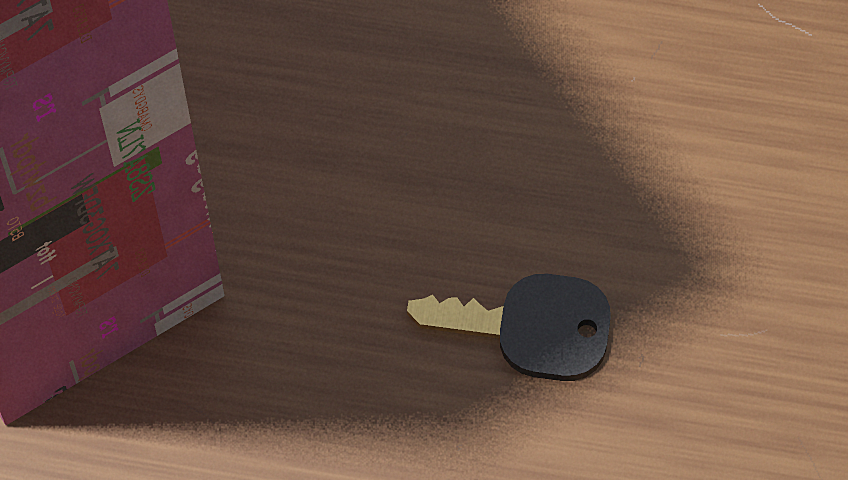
1. Which is nearest the camera out of the spot at (84, 5) and the spot at (536, 126)?
a. the spot at (536, 126)
b. the spot at (84, 5)
b.
2. How far does the camera sit from the spot at (187, 59)?
a. 104.0 centimetres
b. 60.1 centimetres
c. 180.1 centimetres
b.
3. How far away from the viewer does the key near (532, 324) sit?
a. 221.3 centimetres
b. 112.4 centimetres
c. 57.0 centimetres
c.
4. If I'm looking through this camera, how far away is the spot at (174, 8)?
a. 39.3 centimetres
b. 60.7 centimetres
b.
5. How far apart are the spot at (174, 8) and the key near (532, 324) in real space, point to point?
a. 18.4 centimetres
b. 10.7 centimetres
b.
